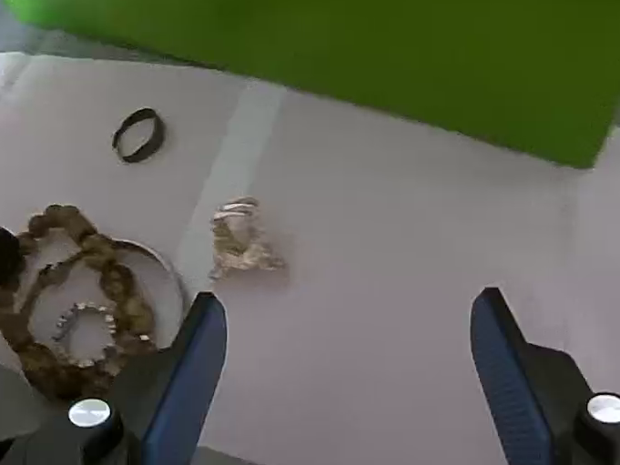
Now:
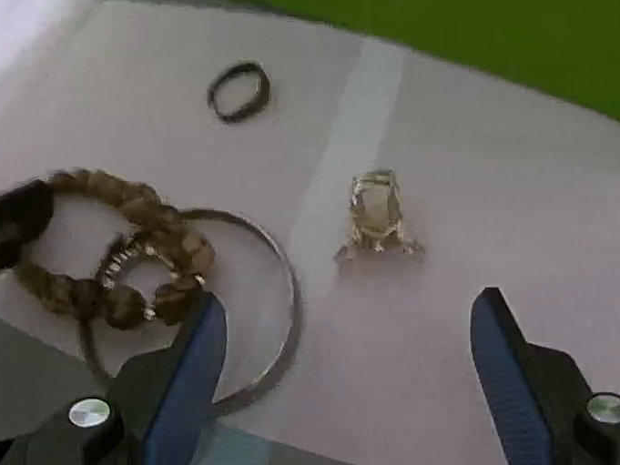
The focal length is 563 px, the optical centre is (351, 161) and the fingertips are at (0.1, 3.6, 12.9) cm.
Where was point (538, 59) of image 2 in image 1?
[397, 90]
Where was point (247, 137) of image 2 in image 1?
[144, 175]
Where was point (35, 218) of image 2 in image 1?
out of view
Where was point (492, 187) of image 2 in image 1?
[355, 208]
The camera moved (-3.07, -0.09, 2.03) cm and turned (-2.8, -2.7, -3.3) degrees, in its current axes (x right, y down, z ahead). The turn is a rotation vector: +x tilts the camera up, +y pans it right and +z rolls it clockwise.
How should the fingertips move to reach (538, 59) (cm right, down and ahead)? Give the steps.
Match in image 1: (397, 90)
Lens distortion: too large to triangulate
Depth ≈ 15.8 cm
Right of the camera ≈ 5.5 cm
Down from the camera ≈ -3.0 cm
Offset = (right, down, depth) - fingertips = (5.5, -3.0, 15.8) - (0.1, 3.6, 12.9) = (5.4, -6.6, 2.9) cm
Between the fingers? no
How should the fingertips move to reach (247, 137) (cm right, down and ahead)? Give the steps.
Match in image 1: (144, 175)
Lens distortion: too large to triangulate
Depth ≈ 16.8 cm
Right of the camera = (x - centre x) * depth / focal length = (247 - 351) * 16.8 / 563 = -3.1 cm
Down from the camera = (y - centre y) * depth / focal length = (137 - 161) * 16.8 / 563 = -0.7 cm
Offset = (right, down, depth) - fingertips = (-3.1, -0.7, 16.8) - (0.1, 3.6, 12.9) = (-3.2, -4.3, 3.9) cm
Between the fingers? no
